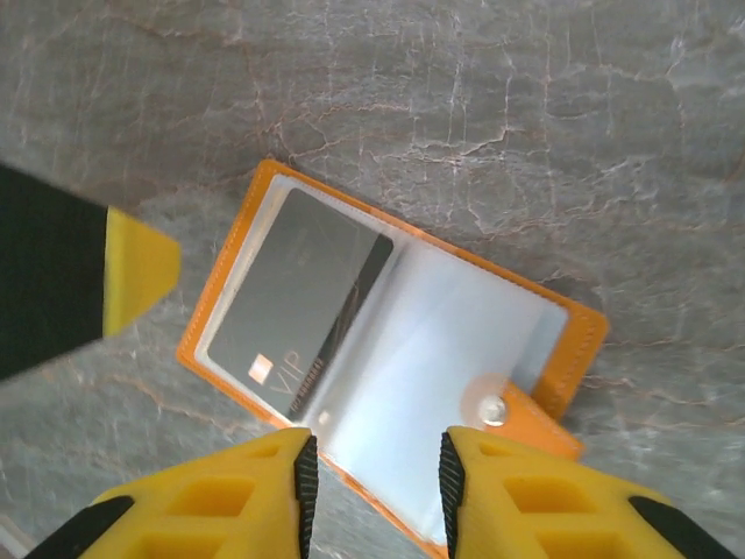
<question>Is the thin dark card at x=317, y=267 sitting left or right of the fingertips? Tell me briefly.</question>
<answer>Left!</answer>
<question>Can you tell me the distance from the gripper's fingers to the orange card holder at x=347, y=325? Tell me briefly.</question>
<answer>About 92 millimetres.</answer>
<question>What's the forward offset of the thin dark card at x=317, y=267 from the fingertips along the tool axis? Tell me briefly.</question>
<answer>Close to 104 millimetres.</answer>
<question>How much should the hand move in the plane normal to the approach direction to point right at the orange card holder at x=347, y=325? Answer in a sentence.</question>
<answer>It's 12 millimetres left and 26 millimetres down in the gripper's frame.</answer>
